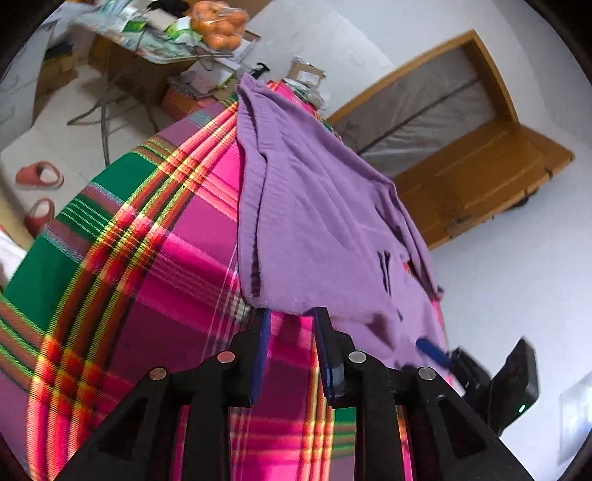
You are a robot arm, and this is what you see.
- ok so the surface at x=448, y=171 and the surface at x=120, y=155, which one is further away from the camera in this shot
= surface at x=448, y=171
- Range to the surface at x=430, y=144 in centimetres? Digits only.
= 161.5
- From where the camera is, is the surface at x=145, y=326 the more distant one compared to the surface at x=309, y=403? Reply YES or NO.
= NO
- Looking at this photo, what's the depth of the surface at x=243, y=205 in centimetres? Digits only.
= 15.4
- Estimate how far the surface at x=309, y=403 lies from the surface at x=243, y=205 in the physical scene. Report lengths in centimetres. Digits only.
= 14.0
- Find the depth of the surface at x=160, y=211. Report lengths in centimetres. Digits only.
= 10.8
- If you measured straight from the surface at x=160, y=211 to the surface at x=145, y=326 with a ruler, what would you get in centimetres? Digits only.
= 6.2
- Work out how far the surface at x=430, y=144 is from the surface at x=120, y=155. Report lengths in centimetres. Digits only.
= 226.6
